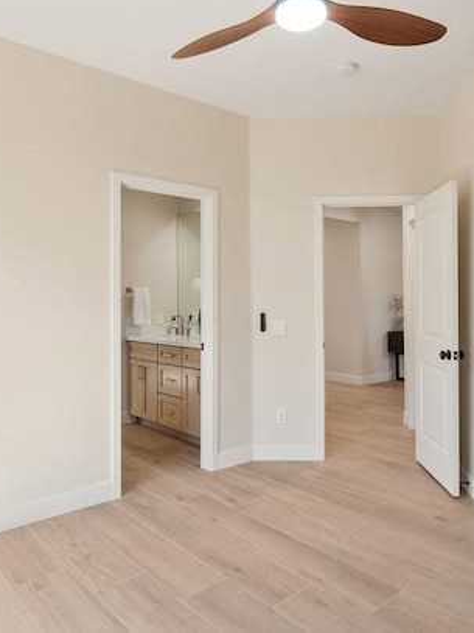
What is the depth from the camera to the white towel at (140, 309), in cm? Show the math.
Opposite edges: (141, 287), (141, 326)
Real size parallel to the image plane: about 39.1 cm
Apparent size = 326 - 287 = 39 px
Focal length: about 500 px
Distance = focal length * real size / apparent size = 500 * 39.1 / 39 = 501.3 cm
